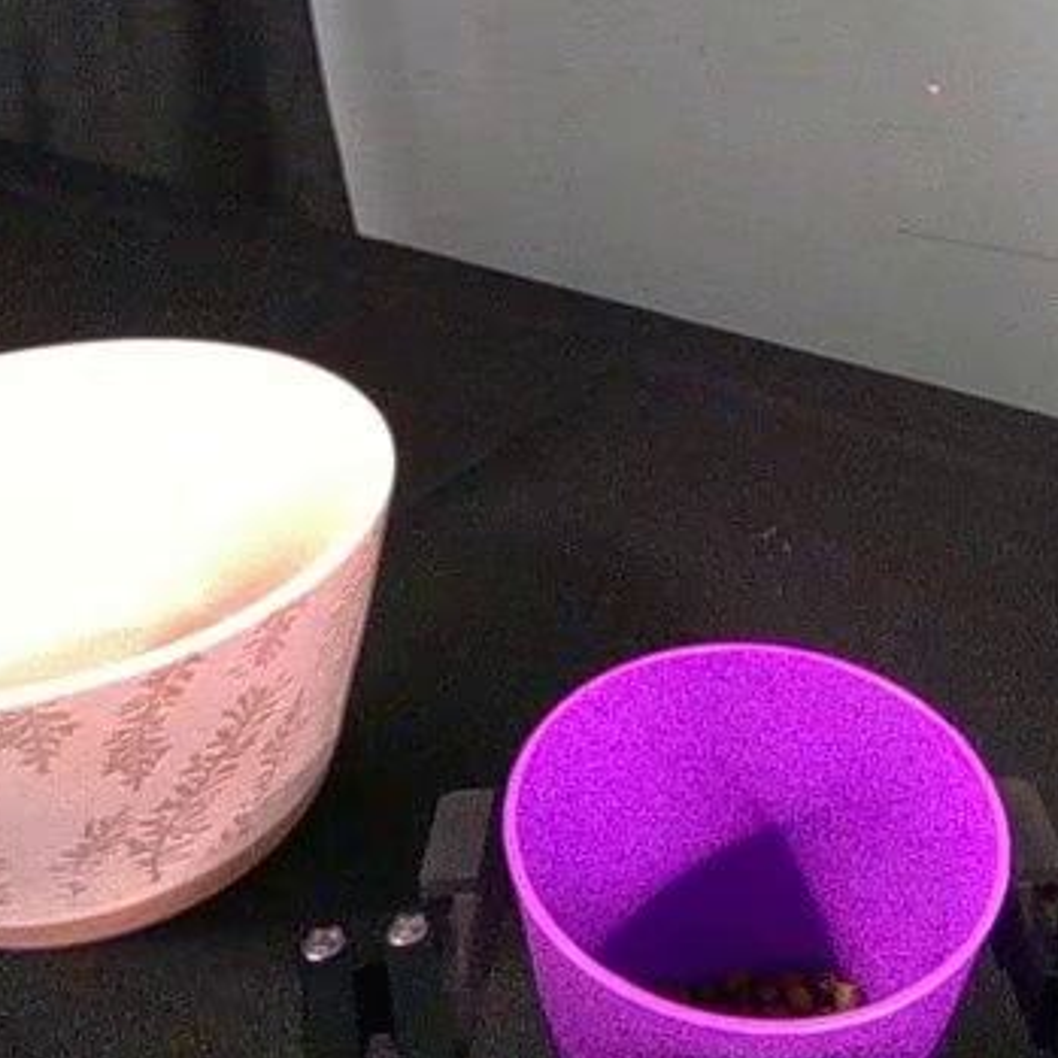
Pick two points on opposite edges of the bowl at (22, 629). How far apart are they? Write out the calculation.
True size ≈ 13.1 cm
Edge pixels: (40, 350), (40, 950)
Size in the image = 950 − 350 = 600 px
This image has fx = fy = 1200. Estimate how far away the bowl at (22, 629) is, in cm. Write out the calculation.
Depth = focal length × true size ÷ size in the image = 1200 × 13.1 ÷ 600 = 26.2 cm
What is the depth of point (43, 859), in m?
0.20
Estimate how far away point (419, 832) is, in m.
0.26
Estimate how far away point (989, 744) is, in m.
0.29
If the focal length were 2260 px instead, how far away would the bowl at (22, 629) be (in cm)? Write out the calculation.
Depth = focal length × true size ÷ size in the image = 2260 × 13.1 ÷ 600 = 49.3 cm
